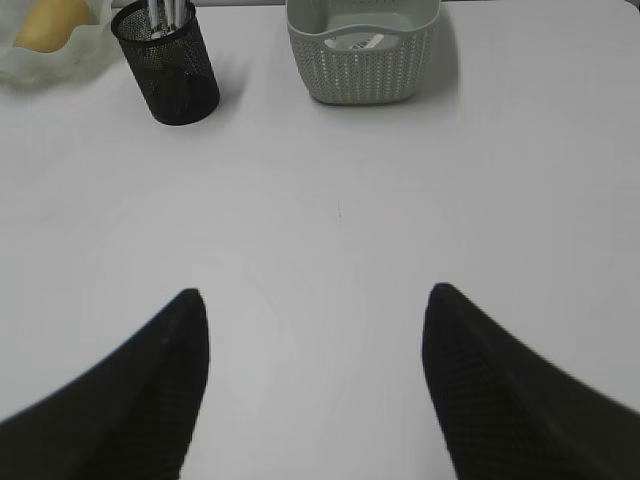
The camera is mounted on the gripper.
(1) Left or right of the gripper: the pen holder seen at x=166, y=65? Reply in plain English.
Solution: Confirmed: left.
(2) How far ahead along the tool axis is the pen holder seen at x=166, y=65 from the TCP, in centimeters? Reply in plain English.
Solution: 38.7 cm.
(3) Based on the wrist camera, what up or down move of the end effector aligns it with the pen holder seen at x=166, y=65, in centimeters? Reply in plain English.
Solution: 1.5 cm up in the tool frame.
